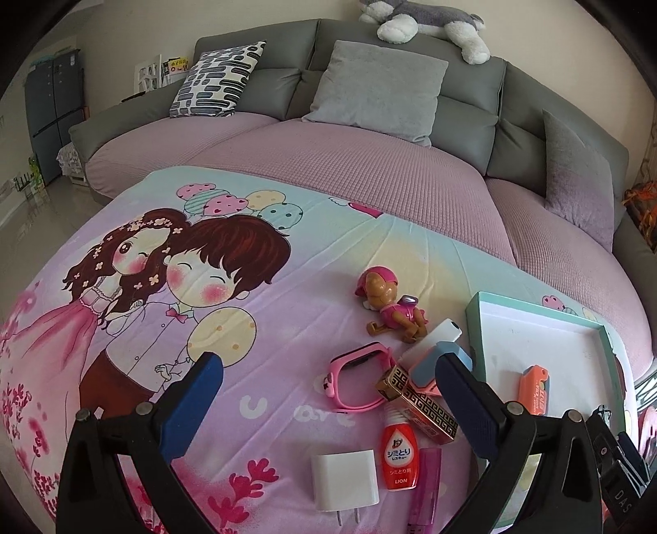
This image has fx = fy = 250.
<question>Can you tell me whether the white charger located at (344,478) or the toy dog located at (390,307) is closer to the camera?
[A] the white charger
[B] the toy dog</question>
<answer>A</answer>
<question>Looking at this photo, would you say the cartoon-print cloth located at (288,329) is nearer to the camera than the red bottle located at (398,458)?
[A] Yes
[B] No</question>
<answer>B</answer>
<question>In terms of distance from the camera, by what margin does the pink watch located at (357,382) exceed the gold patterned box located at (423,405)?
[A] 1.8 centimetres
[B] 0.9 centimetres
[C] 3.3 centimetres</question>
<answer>C</answer>
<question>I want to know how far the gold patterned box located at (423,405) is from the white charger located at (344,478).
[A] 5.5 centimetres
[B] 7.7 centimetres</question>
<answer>B</answer>
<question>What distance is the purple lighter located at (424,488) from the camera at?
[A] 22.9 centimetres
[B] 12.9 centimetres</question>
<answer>B</answer>
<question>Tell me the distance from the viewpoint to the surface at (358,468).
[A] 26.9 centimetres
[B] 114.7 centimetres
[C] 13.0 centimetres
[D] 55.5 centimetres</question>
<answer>C</answer>
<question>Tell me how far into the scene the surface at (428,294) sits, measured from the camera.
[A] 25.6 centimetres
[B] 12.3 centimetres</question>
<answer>A</answer>
